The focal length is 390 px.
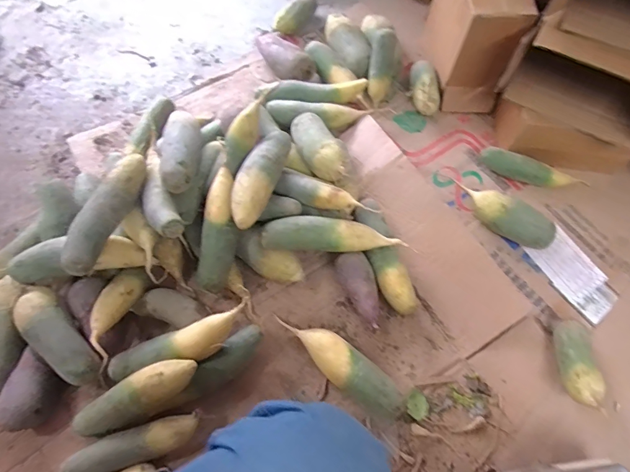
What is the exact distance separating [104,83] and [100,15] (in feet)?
0.73

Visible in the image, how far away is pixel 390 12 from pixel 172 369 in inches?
41.45

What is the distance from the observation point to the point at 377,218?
73.6cm

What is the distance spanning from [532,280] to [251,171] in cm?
57.3

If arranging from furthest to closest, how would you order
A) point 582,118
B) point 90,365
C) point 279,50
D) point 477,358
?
point 279,50, point 582,118, point 477,358, point 90,365

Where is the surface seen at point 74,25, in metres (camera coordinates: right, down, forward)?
(-0.594, -0.523, 0.992)

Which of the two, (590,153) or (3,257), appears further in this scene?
(590,153)

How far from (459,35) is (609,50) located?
10.49 inches

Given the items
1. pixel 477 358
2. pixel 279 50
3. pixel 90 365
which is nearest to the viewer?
pixel 90 365

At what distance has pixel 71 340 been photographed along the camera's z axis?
62.0 centimetres

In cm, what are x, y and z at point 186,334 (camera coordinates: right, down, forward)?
(-19.3, 14.9, 59.6)

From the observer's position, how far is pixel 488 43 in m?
0.77

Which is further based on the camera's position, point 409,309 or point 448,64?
point 448,64

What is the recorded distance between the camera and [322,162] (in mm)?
698

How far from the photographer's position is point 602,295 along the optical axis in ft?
2.43

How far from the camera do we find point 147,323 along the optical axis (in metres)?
0.69

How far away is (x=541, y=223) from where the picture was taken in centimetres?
73.1

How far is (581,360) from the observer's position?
632mm

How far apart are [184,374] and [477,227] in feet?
2.01

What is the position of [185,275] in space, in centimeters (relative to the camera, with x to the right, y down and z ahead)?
(-23.7, 7.3, 72.5)

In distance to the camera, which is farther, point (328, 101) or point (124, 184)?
point (328, 101)

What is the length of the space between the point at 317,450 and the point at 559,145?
2.748ft

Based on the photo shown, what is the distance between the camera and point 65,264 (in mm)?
590
